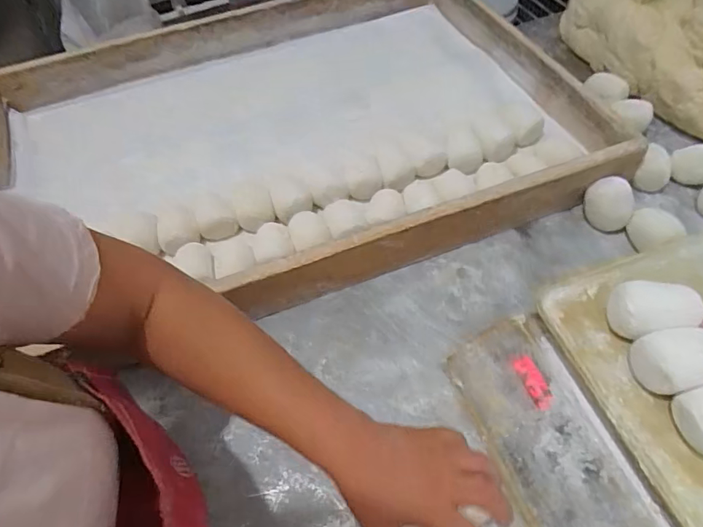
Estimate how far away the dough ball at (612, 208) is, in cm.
58.2
